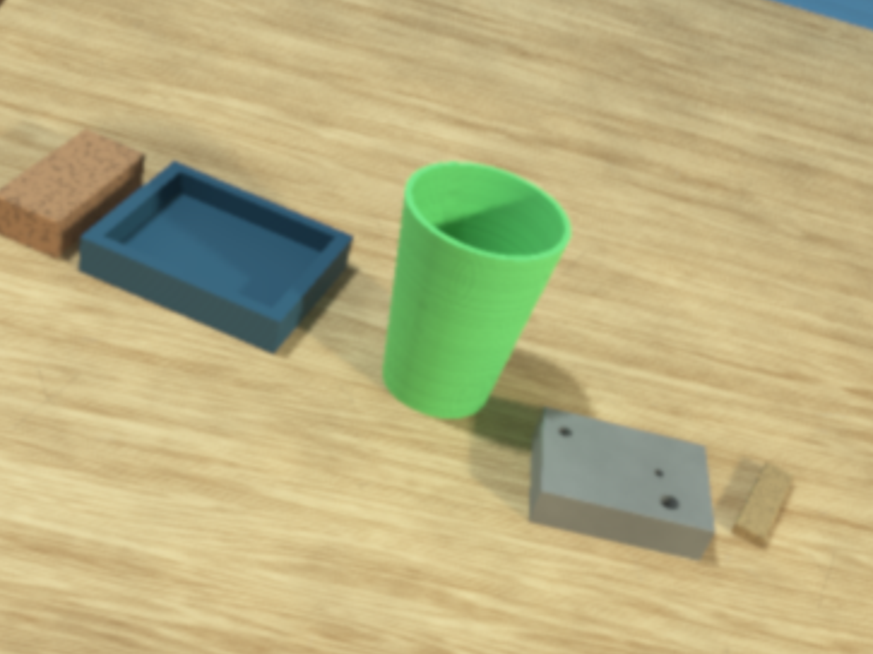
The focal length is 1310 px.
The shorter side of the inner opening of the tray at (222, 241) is 76 mm.
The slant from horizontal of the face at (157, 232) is 1 deg.
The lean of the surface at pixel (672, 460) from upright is 89 deg.
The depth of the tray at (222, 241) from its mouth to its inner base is 13 mm.
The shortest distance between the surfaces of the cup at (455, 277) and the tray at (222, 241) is 44 mm.
